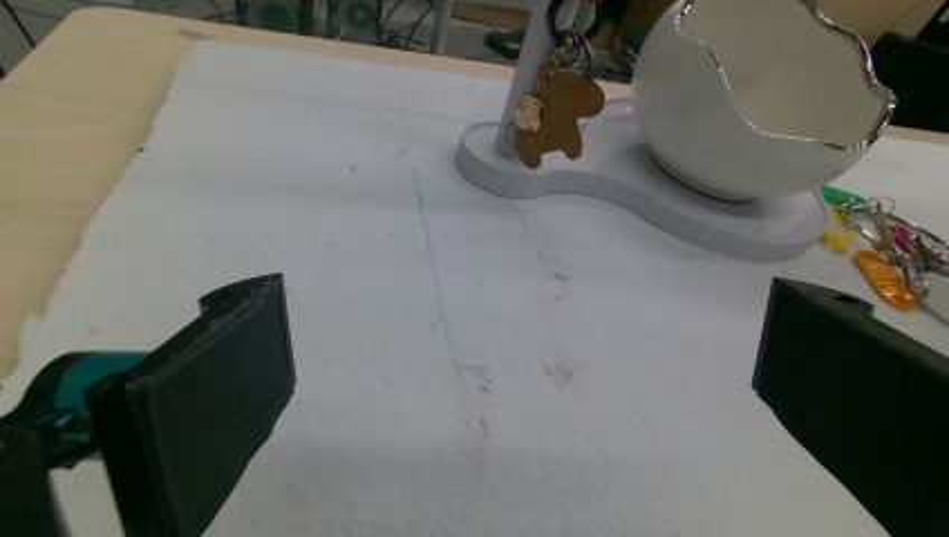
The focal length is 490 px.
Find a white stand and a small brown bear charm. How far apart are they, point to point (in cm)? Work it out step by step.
White stand: at (766, 229), depth ≈ 28.5 cm
Small brown bear charm: at (571, 97), depth ≈ 23.1 cm
Difference across the image ≈ 13.9 cm
Depth difference = 28.5 - 23.1 = 5.4 cm
Distance = √(difference across the image² + depth difference²) = √(13.9² + 5.4²) = 14.9 cm
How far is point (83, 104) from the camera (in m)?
0.274
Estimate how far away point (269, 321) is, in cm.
8.0
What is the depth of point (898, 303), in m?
0.281
